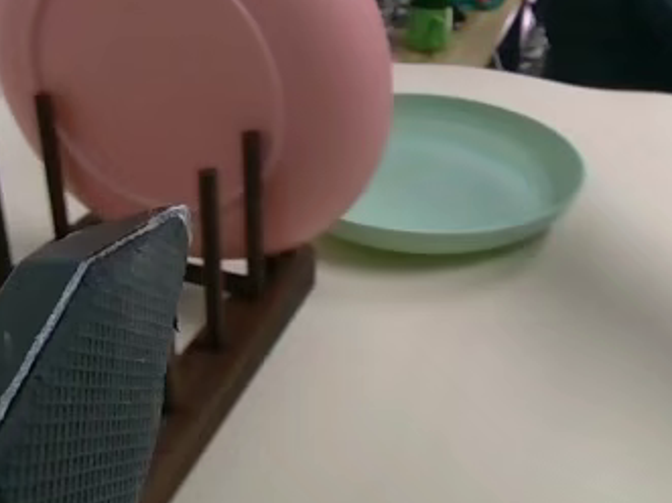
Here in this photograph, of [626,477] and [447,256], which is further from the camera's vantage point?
[447,256]

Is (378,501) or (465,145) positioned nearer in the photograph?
(378,501)

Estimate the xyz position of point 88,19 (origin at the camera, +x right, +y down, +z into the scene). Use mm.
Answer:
(-98, -93, 318)

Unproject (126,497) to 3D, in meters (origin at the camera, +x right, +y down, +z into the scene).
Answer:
(-0.021, 0.024, 0.084)

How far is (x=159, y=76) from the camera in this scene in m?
0.320

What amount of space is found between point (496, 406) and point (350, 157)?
0.377ft

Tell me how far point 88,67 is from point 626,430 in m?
0.258

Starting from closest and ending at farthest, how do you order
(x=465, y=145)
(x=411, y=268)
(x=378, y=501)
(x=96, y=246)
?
(x=96, y=246), (x=378, y=501), (x=411, y=268), (x=465, y=145)

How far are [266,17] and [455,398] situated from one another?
16.7 centimetres

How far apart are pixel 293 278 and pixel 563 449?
0.136 m

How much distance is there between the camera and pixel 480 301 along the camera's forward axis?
1.255 feet

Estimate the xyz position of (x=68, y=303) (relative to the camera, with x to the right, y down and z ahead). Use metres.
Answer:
(-0.023, 0.004, 0.073)

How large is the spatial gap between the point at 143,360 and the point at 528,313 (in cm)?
30.7

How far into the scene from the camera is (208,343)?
324 mm

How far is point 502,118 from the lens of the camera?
54.2 cm

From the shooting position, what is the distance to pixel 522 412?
0.318m

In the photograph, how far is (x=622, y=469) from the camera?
0.293 metres

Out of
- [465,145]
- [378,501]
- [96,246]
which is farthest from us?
[465,145]

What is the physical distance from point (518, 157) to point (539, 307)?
16.7cm

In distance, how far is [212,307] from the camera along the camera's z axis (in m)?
0.322

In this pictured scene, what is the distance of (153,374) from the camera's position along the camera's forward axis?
0.299 ft

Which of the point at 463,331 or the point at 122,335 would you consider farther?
the point at 463,331

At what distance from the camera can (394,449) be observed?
0.304 meters
